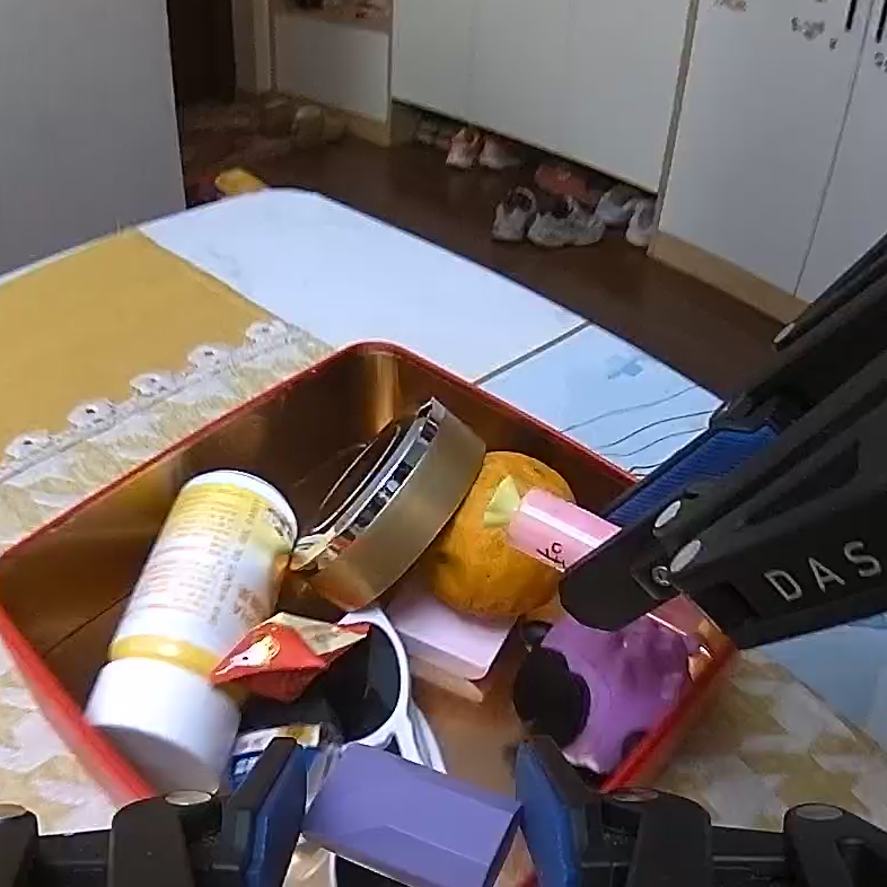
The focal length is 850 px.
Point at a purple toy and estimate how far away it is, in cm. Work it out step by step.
Position in the image: (590, 692)
Edge pixels: (530, 650), (663, 715)
Size in the image = sqrt((663 - 530)**2 + (715 - 650)**2) = 148 px
Actual size ~ 4.4 cm
Depth = focal length * actual size / size in the image = 850 * 4.4 / 148 = 25.3 cm
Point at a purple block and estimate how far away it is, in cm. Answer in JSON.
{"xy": [391, 815], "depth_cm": 13.6}
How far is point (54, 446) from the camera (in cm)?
36.2
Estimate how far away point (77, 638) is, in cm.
27.9
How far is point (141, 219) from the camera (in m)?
1.22
